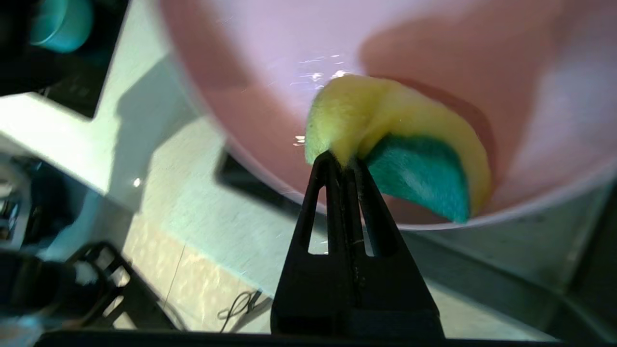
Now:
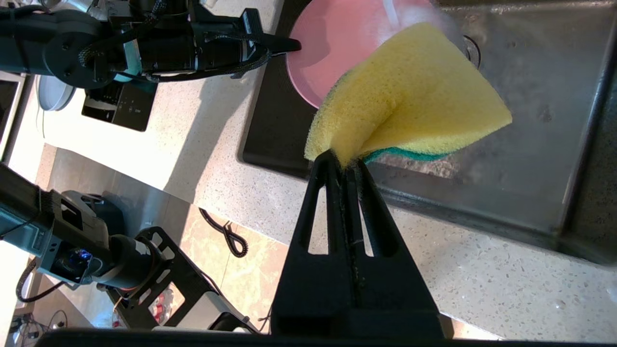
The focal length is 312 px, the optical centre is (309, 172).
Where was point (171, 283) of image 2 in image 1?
[122, 315]
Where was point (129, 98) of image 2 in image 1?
[72, 74]
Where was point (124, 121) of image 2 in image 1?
[64, 100]
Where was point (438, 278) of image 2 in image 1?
out of view
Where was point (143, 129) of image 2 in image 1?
[92, 116]
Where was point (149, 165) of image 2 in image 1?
[97, 164]
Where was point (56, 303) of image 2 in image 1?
out of view
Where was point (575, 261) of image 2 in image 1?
out of view
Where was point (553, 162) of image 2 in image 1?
[566, 214]
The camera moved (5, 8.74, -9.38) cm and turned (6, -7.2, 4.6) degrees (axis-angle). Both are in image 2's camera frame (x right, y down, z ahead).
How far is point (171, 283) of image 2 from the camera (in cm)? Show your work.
Same point in image 1: (122, 315)
Lens distortion: small
With the camera's turn undone = (122, 315) rotated by (-6, 7.2, -4.6) degrees = (176, 359)
Shift in y = 359 - 283 = 76 px
Pixels from centre = 359 - 172 = 187 px
Depth = (focal length * move down - pixels from centre * move ahead) / shift = (312 * 8.74 - 187 * (-9.38)) / 76 = (2726.88 - (-1754.06)) / 76 = 4480.94 / 76 = 59.0 cm
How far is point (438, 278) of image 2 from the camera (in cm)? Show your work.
Same point in image 1: out of view, so can't triangulate
Estimated depth: about 35.3 cm
